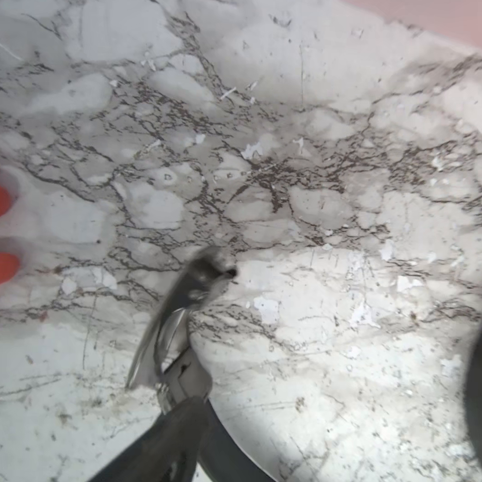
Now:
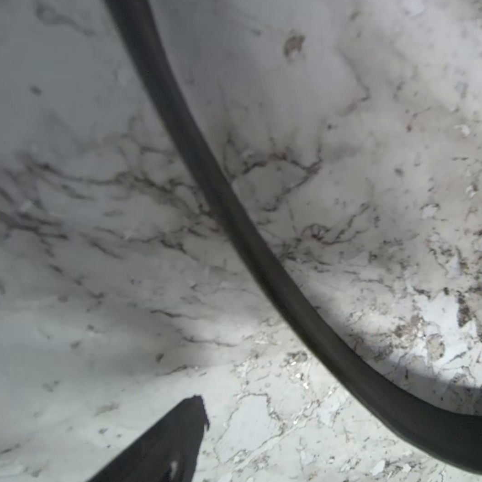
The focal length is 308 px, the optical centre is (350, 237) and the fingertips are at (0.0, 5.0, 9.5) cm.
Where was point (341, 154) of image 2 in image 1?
[338, 441]
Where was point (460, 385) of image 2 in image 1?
out of view
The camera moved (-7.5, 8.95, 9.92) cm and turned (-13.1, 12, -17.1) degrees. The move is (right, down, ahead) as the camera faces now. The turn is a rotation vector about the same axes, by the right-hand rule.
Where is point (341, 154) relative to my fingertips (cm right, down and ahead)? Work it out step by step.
In image 1: (338, 441)
Lens distortion: small, but non-square pixels can throw off triangulation
Depth ≈ 10.9 cm
Right of the camera = (x - centre x) * depth / focal length = (341 - 350) * 10.9 / 308 = -0.3 cm
Down from the camera = (y - centre y) * depth / focal length = (154 - 237) * 10.9 / 308 = -2.9 cm
Offset = (right, down, depth) - fingertips = (-0.3, -2.9, 10.9) - (0.0, 5.0, 9.5) = (-0.3, -7.9, 1.4) cm
Would the fingertips close on that exact spot? no
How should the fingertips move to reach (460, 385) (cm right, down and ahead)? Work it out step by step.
In image 1: out of view, so can't triangulate
Depth ≈ 16.4 cm
Right of the camera ≈ 5.9 cm
Down from the camera ≈ 7.4 cm
Offset = (right, down, depth) - fingertips = (5.9, 7.4, 16.4) - (0.0, 5.0, 9.5) = (5.9, 2.4, 6.9) cm
Would the fingertips close on that exact spot? no
